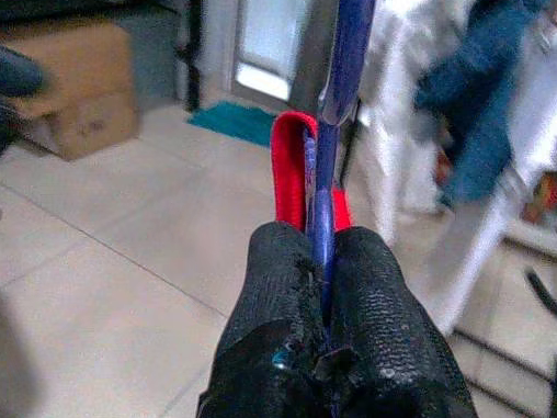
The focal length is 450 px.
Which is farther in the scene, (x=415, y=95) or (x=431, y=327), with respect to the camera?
(x=415, y=95)

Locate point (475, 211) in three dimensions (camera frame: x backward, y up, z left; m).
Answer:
(-0.815, -0.004, -0.365)

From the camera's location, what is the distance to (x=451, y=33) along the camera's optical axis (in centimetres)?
79.9

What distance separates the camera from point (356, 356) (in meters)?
0.061

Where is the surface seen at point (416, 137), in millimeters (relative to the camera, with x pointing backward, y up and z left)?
(-820, 132, -255)

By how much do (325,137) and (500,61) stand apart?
2.362 ft

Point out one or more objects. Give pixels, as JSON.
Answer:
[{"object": "blue hanger", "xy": [333, 111]}]

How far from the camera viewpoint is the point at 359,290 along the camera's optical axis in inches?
2.79

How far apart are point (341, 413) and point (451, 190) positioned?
71.5cm

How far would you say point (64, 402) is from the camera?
2.869 ft

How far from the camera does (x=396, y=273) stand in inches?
3.03

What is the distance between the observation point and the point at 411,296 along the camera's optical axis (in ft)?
0.236

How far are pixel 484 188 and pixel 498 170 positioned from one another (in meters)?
0.035

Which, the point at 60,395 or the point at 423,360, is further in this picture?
the point at 60,395

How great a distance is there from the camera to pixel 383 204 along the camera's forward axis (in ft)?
2.695

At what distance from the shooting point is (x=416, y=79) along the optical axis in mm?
781

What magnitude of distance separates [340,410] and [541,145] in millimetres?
724
